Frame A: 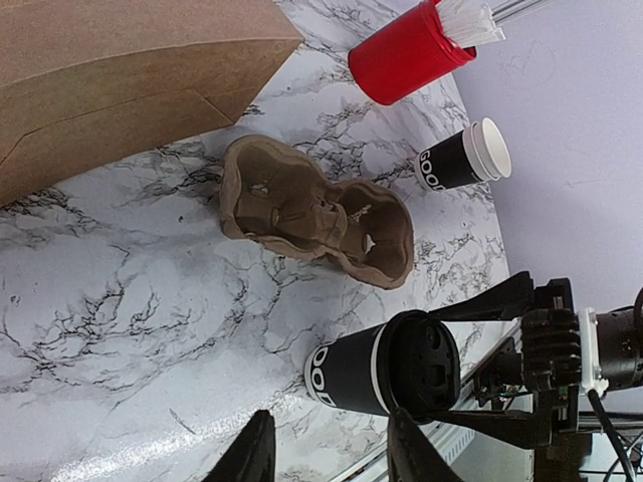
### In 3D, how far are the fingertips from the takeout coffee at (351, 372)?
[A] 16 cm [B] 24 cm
A

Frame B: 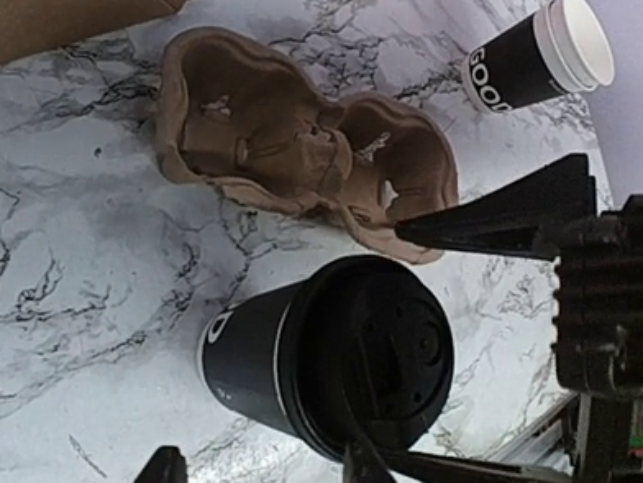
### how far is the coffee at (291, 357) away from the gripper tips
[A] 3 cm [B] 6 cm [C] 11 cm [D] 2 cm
C

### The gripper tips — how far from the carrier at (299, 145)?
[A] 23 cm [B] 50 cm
A

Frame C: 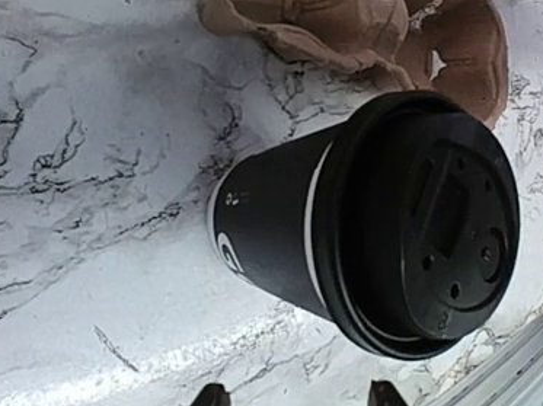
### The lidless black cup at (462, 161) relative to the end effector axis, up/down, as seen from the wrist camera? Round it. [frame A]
2 cm up

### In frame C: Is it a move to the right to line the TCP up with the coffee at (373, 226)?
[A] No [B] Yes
B

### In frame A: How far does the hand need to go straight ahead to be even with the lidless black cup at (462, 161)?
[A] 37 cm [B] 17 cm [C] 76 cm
A

